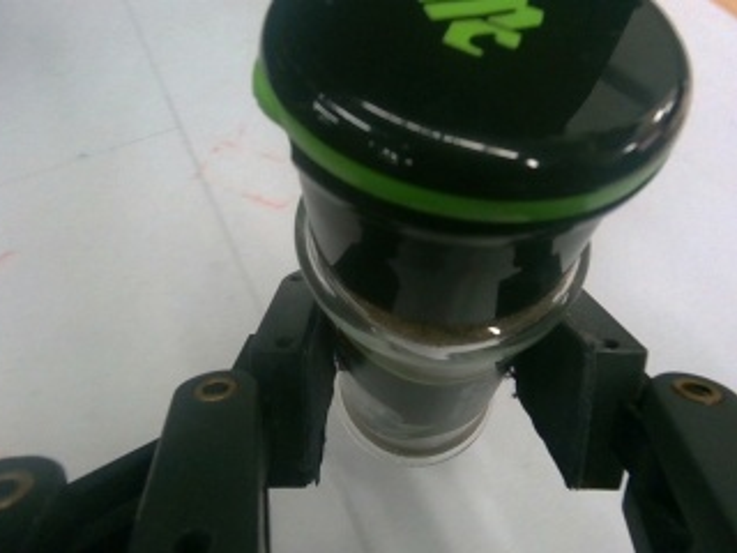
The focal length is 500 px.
Give me the depth of point (42, 190). (in cm) Just the number.
=> 20.6
Give me the depth of point (185, 26). (in cm) Just the number.
=> 26.2
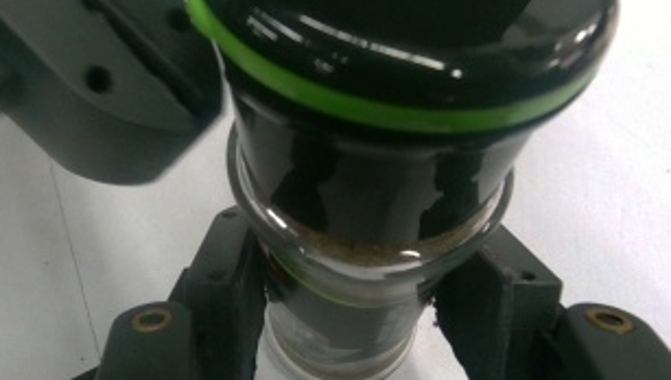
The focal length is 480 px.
Give me the depth of point (471, 271). (in cm) Just the number.
=> 8.0
Give me the depth of point (624, 160). (in cm) Just the number.
=> 17.3
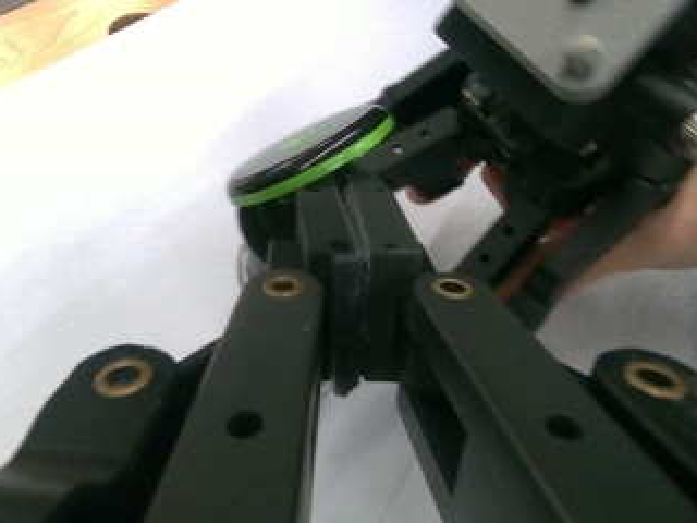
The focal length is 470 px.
Give me the depth of point (221, 153). (in cm) Just the number.
=> 26.0
Give me the depth of point (375, 497). (in cm) Just the number.
=> 18.0
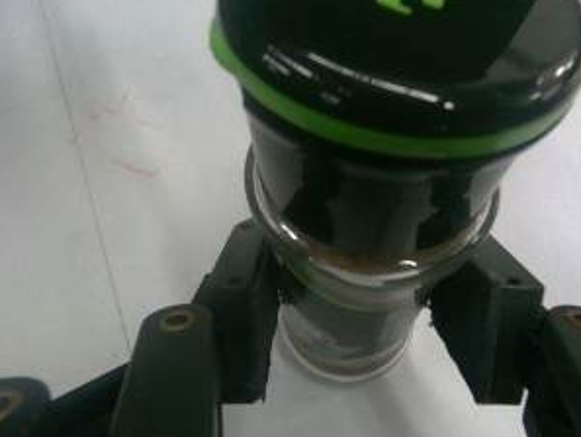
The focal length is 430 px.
Give me the depth of point (206, 42). (in cm) Just the number.
=> 21.4
Give me the depth of point (511, 187). (in cm) Just the number.
=> 15.9
